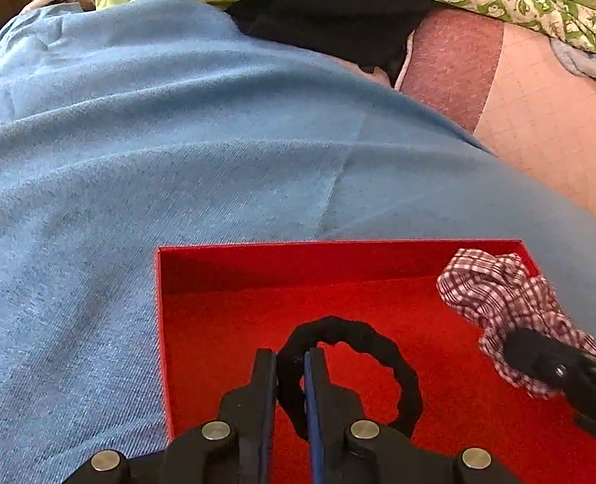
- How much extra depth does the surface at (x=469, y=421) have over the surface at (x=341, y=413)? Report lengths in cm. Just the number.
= 7.3
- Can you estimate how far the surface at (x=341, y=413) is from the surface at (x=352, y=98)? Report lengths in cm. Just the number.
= 32.7
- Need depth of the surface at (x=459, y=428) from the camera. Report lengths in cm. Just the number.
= 15.5
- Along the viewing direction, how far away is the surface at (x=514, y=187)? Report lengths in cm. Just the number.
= 35.6
